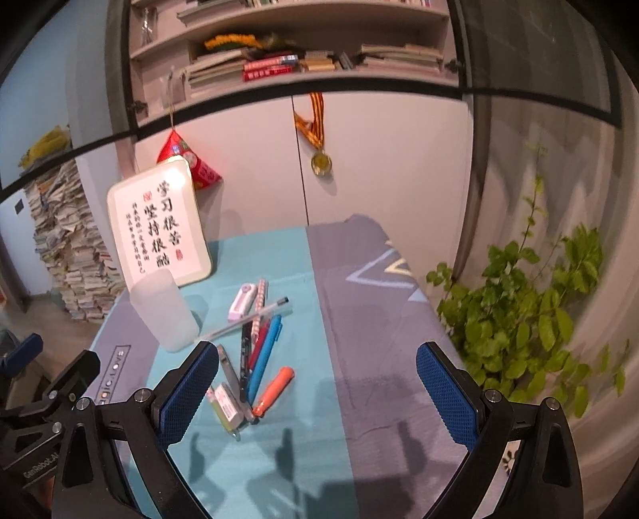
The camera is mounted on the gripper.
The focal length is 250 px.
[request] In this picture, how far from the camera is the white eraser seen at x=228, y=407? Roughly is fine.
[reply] 214 millimeters
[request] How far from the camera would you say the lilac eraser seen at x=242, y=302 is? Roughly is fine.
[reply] 347 millimeters
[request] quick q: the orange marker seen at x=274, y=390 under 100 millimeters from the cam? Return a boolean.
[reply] false
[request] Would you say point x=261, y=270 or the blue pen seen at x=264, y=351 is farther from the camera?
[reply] point x=261, y=270
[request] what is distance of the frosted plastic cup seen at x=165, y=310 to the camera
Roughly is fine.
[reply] 259 millimeters
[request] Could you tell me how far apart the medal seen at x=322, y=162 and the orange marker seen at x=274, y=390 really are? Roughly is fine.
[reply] 564 millimeters
